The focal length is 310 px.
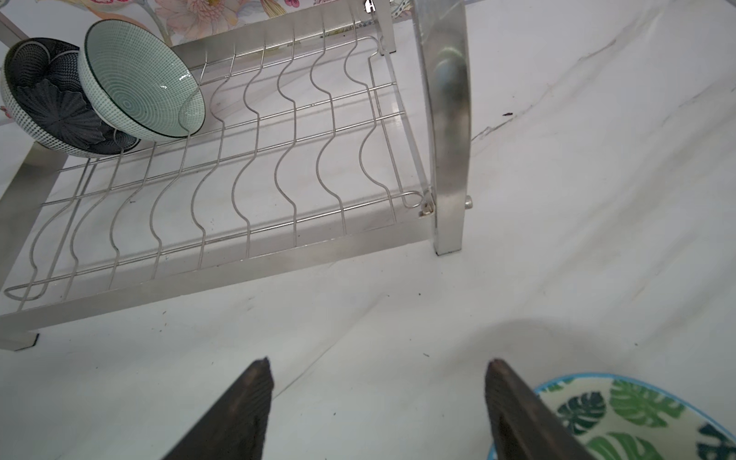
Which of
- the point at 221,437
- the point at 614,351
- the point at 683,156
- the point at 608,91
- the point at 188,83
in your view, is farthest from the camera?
the point at 188,83

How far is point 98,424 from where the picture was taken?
0.246 meters

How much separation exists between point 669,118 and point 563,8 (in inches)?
7.50

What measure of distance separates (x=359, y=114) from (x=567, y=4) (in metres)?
0.293

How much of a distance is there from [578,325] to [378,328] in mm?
136

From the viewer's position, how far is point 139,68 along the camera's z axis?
0.308 metres

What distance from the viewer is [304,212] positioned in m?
0.288

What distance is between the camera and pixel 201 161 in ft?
1.111

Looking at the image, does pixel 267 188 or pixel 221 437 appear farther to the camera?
pixel 267 188

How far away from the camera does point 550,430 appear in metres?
0.068

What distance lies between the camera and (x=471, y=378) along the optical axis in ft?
0.683

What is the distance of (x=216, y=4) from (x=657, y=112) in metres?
0.537

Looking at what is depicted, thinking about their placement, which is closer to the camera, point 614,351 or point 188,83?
point 614,351

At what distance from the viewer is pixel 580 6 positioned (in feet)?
1.139

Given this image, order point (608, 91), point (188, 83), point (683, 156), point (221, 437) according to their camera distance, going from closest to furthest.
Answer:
1. point (221, 437)
2. point (683, 156)
3. point (608, 91)
4. point (188, 83)

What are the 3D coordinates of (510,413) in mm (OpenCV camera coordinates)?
(36, 43, 81)

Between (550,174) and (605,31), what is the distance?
0.204m

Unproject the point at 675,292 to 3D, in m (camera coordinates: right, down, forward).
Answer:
(0.204, 0.038, 0.204)

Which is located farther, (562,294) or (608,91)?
(608,91)

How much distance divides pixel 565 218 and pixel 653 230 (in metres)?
0.057

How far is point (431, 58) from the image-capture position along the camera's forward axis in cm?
12.2

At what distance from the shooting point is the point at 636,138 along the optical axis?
10.12 inches

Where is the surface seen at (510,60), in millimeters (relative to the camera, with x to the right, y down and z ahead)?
(160, -179, 329)
